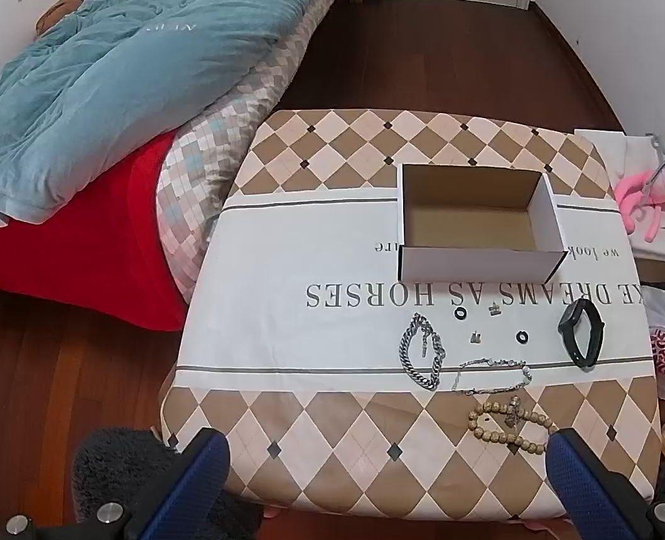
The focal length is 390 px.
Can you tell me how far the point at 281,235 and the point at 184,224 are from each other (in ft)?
0.54

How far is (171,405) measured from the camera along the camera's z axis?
0.39 meters

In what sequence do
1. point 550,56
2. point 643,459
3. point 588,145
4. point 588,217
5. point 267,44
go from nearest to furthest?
1. point 643,459
2. point 588,217
3. point 588,145
4. point 267,44
5. point 550,56

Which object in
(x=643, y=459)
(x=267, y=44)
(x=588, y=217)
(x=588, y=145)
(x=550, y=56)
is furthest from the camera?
(x=550, y=56)

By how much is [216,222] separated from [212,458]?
502 millimetres

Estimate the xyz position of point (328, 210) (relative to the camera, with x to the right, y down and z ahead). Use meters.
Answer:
(-0.007, -0.078, 0.502)

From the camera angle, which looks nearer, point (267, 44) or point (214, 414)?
point (214, 414)

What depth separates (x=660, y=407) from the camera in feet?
2.15

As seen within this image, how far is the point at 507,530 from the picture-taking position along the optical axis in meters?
0.60

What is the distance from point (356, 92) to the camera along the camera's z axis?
1.39m

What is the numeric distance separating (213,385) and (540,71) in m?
1.81

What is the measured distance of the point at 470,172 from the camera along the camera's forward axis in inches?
16.96

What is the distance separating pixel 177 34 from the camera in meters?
0.54

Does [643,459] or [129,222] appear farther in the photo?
[129,222]

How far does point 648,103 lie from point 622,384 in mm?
1137

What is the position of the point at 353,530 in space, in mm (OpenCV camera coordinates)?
(27, 524, 653)

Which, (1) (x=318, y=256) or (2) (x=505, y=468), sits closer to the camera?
(2) (x=505, y=468)

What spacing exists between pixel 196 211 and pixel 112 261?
0.21m

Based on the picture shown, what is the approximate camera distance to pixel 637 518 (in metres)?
0.05

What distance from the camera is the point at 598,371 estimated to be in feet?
1.13

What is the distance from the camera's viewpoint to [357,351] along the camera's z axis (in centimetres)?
39.9

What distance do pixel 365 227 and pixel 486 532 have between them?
25.83 inches

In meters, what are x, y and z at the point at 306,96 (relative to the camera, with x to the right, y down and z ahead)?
(-0.120, -0.684, 1.411)
